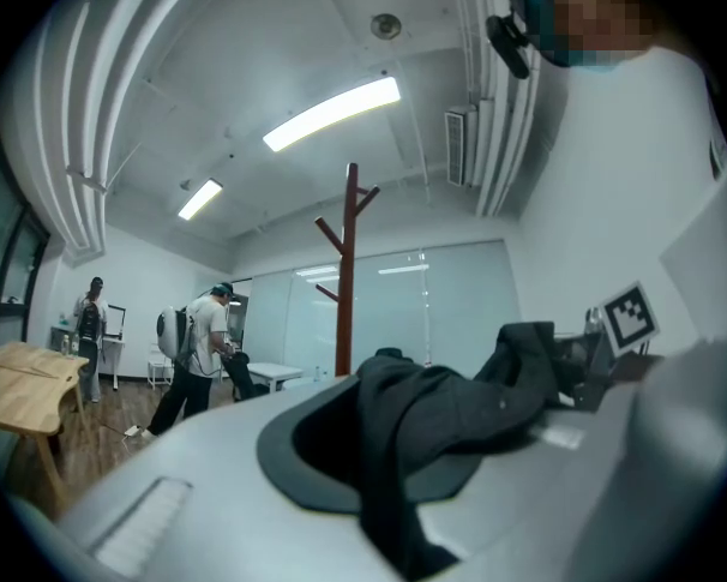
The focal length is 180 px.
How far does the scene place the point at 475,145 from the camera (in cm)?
137.1

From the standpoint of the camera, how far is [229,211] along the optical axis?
300.3cm

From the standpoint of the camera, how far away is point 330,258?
114.12 inches

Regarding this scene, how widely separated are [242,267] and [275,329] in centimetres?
199.0

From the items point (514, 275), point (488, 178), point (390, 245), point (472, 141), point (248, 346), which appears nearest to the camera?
point (472, 141)

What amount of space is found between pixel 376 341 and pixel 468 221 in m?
2.09

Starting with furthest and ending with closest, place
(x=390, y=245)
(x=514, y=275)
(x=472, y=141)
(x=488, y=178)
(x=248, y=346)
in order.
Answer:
(x=248, y=346) > (x=390, y=245) > (x=514, y=275) > (x=488, y=178) > (x=472, y=141)

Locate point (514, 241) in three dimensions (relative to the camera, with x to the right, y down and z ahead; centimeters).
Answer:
(199.7, -64.9, 197.6)

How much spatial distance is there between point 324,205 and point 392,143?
5.772 ft

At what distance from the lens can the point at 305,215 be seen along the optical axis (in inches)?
133.82

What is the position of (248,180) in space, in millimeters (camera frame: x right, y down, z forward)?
(-1810, -1754, 2332)

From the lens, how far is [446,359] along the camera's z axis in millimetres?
1970

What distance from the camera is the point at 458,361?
6.290ft

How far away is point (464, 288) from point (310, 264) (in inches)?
94.50

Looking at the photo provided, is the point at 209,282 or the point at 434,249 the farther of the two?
the point at 209,282

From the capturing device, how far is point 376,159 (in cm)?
213.0

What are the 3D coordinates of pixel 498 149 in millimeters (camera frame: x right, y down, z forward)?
(1269, -1324, 1210)

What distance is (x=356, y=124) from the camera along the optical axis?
164.3cm

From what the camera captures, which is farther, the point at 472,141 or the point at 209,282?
the point at 209,282

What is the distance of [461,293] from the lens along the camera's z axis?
2.10 m

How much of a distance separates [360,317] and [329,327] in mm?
502

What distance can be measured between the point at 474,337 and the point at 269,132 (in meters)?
2.99
